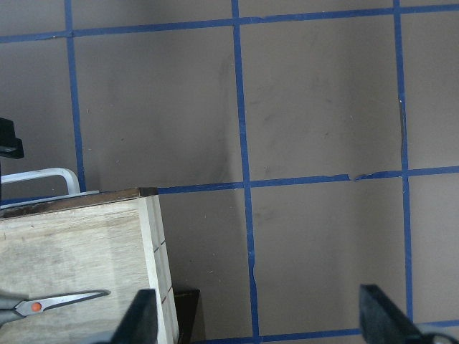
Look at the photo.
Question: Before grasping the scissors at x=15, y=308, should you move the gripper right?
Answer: no

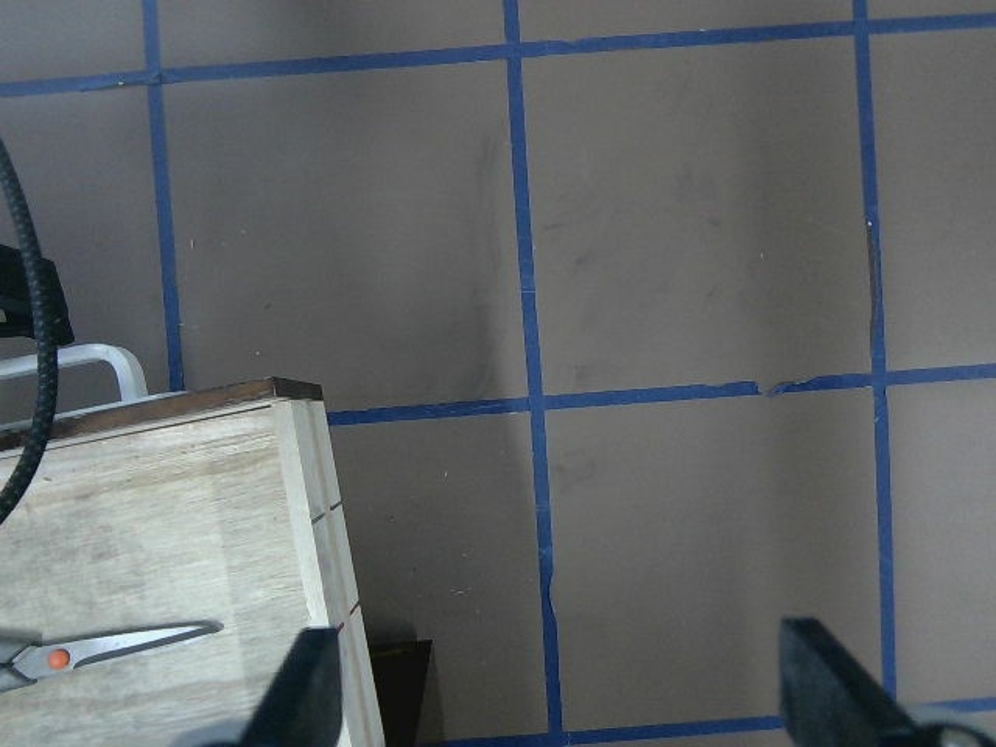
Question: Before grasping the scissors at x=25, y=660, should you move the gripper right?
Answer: no

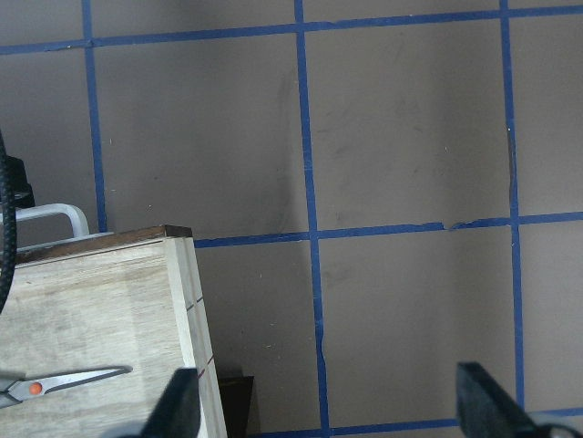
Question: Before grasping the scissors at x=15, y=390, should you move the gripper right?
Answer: no

